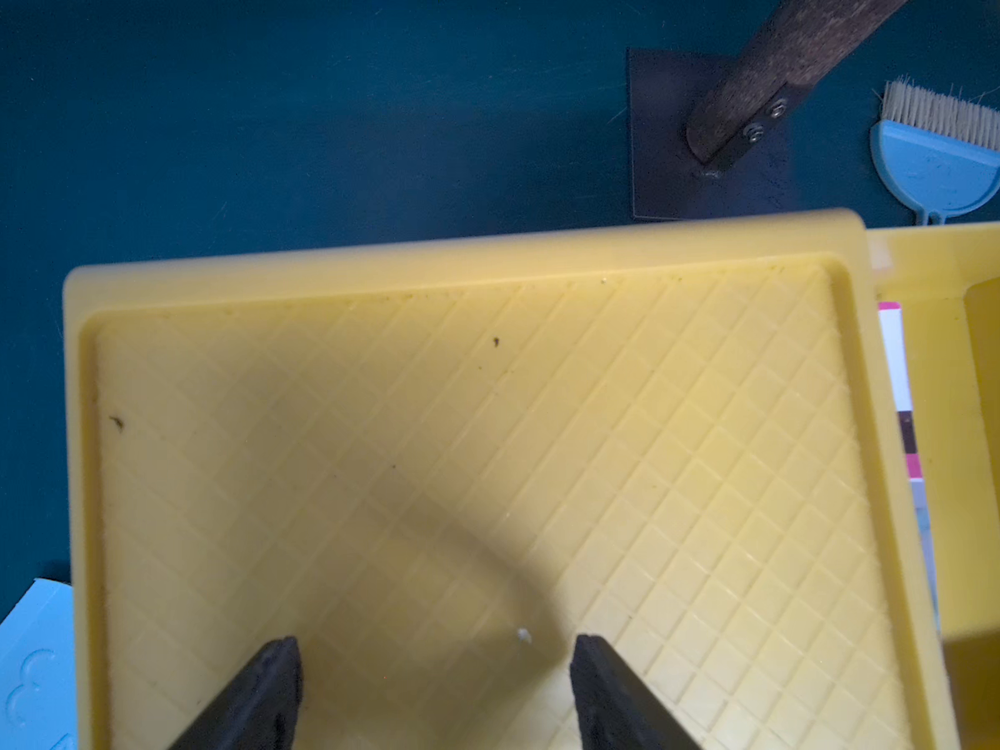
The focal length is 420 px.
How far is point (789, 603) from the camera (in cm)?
10.2
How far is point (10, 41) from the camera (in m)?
0.322
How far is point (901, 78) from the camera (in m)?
0.365
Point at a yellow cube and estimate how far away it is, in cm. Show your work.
Position in the image: (464, 454)
Edges: (72, 511), (904, 480)
Size in pixels = √((904 - 72)² + (511 - 480)²) = 833 px
Real size ≈ 19.9 cm
Distance = focal length · real size / size in pixels = 420 · 19.9 / 833 = 10.0 cm
